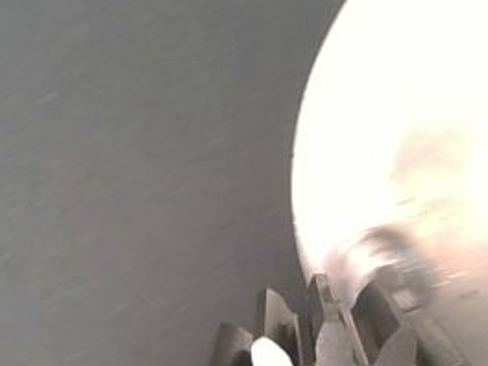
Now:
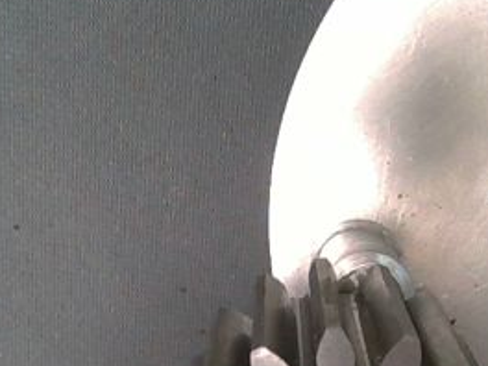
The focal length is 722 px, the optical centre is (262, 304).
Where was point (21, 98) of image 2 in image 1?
[85, 75]
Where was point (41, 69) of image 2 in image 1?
[102, 49]
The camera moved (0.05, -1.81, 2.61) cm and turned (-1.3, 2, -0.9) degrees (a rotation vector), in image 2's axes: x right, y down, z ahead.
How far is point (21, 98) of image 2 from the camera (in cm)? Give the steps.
Match in image 1: (85, 75)
Lens distortion: small
Without the rotation = (85, 75) rotated by (1.3, -2, 0.9) degrees = (60, 52)
Parallax in y = 52 - 98 = -46 px
Pixels from centre = 52 - 304 = -252 px
Depth = (focal length * move down - pixels from centre * move ahead) / parallax = (722 * (-1.81) - (-252) * 2.61) / (-46) = (-1306.82 - (-657.72)) / (-46) = -649.1 / (-46) = 14.1 cm
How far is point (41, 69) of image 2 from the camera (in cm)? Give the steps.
Match in image 1: (102, 49)
Lens distortion: small
Without the rotation = (102, 49) rotated by (1.3, -2, 0.9) degrees = (78, 25)
Parallax in y = 25 - 69 = -44 px
Pixels from centre = 25 - 304 = -279 px
Depth = (focal length * move down - pixels from centre * move ahead) / parallax = (722 * (-1.81) - (-279) * 2.61) / (-44) = (-1306.82 - (-728.19)) / (-44) = -578.63 / (-44) = 13.2 cm
